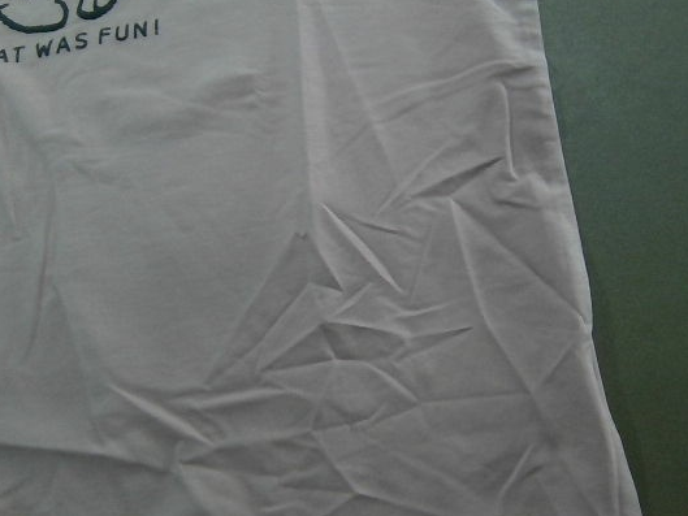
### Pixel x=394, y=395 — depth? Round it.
23 cm

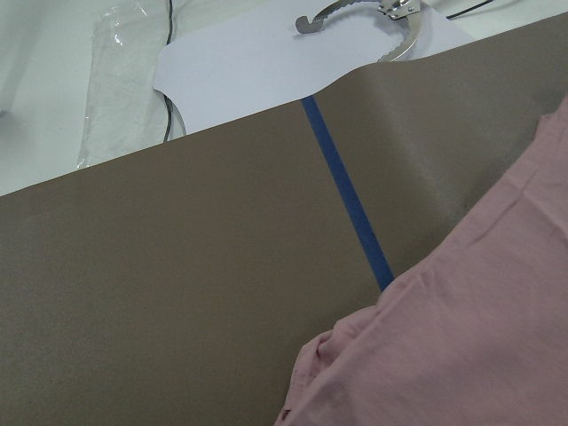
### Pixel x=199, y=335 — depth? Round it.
25 cm

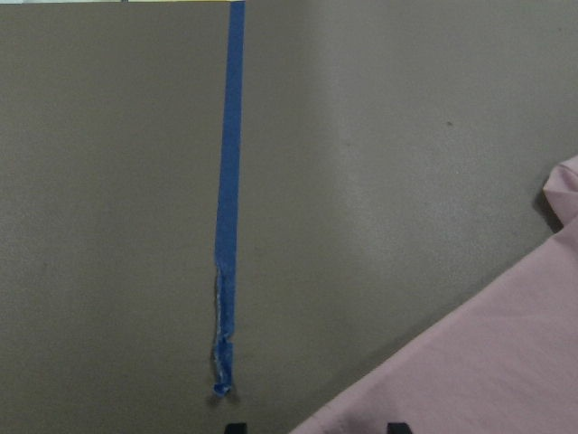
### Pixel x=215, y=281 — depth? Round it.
19 cm

